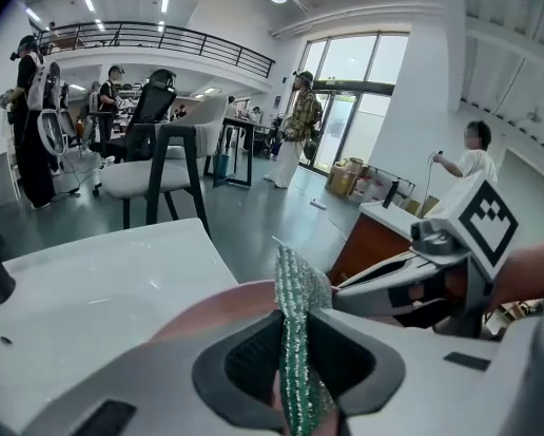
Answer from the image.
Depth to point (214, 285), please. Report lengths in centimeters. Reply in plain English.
Point (214, 285) is at a depth of 19.0cm.
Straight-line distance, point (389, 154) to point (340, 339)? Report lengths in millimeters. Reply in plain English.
A straight line from point (389, 154) to point (340, 339) would be 3471mm long.
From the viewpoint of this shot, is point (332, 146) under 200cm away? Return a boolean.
False
